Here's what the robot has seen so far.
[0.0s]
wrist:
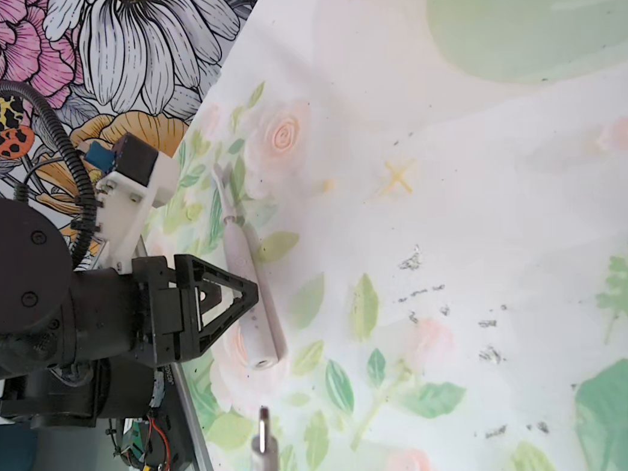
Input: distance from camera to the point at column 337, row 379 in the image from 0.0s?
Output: 11.3 inches
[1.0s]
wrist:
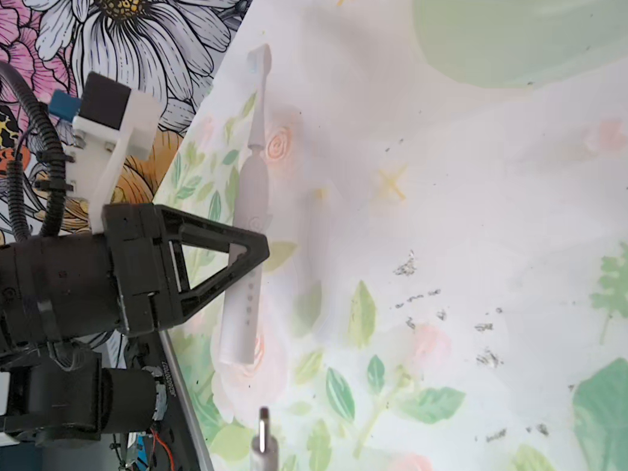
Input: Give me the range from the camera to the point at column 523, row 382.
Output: 8.5 inches
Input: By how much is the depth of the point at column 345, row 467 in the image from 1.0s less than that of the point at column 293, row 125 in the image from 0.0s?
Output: 4.8 inches
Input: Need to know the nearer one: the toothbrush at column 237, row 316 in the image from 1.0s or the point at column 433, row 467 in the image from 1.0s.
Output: the point at column 433, row 467 in the image from 1.0s
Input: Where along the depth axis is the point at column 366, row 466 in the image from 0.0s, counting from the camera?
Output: 10.1 inches
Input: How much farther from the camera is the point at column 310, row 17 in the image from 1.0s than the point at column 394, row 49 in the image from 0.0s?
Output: 2.9 inches
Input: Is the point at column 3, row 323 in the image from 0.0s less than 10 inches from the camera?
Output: yes
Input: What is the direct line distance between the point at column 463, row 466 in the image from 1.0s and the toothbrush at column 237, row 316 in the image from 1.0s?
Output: 6.3 inches
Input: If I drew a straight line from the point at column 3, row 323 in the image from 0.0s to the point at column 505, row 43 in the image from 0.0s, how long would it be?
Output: 12.1 inches
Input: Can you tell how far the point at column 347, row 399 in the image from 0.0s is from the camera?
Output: 10.9 inches
